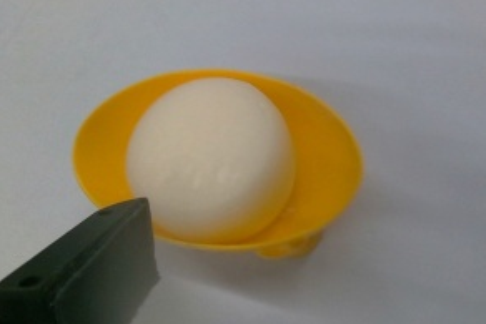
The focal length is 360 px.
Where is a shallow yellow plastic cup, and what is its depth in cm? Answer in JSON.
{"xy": [328, 158], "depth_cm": 14.8}
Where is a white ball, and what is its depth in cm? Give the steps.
Pixel: (208, 150)
Opposite edges: (127, 160), (293, 160)
Apparent size = 293 - 127 = 166 px
Physical size ~ 6.5 cm
Depth = focal length * physical size / apparent size = 360 * 6.5 / 166 = 14.1 cm
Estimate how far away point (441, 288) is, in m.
0.159
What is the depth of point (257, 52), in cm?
22.7
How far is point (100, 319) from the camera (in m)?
0.069
